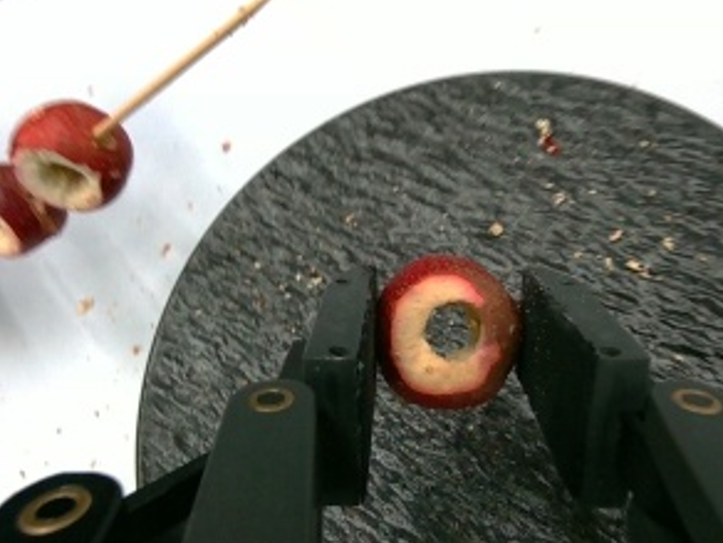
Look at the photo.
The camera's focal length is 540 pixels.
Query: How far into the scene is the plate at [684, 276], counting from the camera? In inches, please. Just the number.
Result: 5.8
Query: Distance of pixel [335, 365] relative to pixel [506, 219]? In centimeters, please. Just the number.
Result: 12.0
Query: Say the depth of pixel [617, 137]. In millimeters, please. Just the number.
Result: 166
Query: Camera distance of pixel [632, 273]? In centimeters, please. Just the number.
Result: 15.5
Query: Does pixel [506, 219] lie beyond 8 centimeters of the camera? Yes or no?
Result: Yes
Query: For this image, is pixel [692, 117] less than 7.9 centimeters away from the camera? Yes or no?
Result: No
